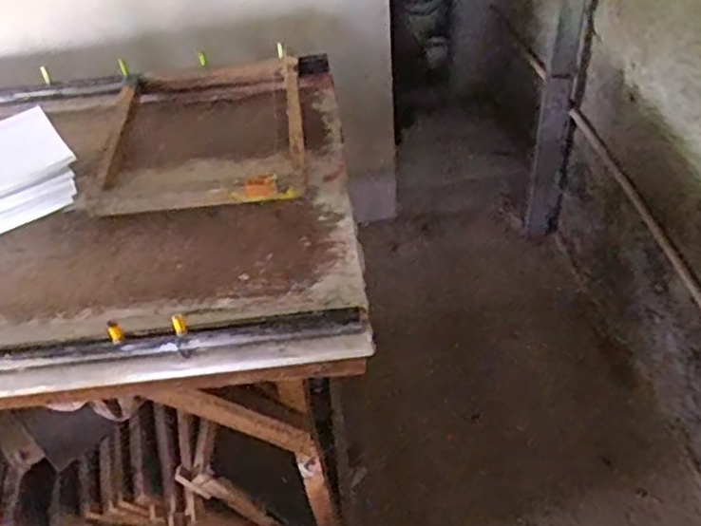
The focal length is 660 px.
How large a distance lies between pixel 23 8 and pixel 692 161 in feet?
5.201

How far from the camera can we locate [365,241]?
2.051 meters

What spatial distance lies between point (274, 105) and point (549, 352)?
3.600ft

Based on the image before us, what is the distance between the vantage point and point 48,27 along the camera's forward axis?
1.646 metres

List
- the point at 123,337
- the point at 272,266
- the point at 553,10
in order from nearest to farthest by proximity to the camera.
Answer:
the point at 123,337 → the point at 272,266 → the point at 553,10

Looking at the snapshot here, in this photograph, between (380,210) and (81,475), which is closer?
(81,475)

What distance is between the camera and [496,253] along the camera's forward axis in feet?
6.643

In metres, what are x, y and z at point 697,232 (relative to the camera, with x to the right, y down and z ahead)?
(0.738, -0.066, 1.394)

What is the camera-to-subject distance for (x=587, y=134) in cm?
175.0

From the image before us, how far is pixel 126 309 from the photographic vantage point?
1.006m

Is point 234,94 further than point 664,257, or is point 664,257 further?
point 664,257

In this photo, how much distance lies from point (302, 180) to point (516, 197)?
45.66 inches

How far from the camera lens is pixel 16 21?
1620 mm

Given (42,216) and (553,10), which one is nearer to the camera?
(42,216)

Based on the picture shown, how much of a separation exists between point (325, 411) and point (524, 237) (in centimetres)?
92.4

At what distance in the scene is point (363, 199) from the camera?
2022mm

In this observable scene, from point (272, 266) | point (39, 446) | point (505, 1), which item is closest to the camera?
point (272, 266)

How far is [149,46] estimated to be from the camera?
4.871 feet

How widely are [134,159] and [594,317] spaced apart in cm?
126.5

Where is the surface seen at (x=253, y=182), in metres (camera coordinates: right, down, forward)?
(-0.168, -0.138, 1.129)

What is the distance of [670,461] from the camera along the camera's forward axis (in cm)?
160.7

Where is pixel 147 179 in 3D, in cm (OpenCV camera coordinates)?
(-36.2, -14.8, 117.0)

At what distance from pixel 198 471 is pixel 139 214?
541mm
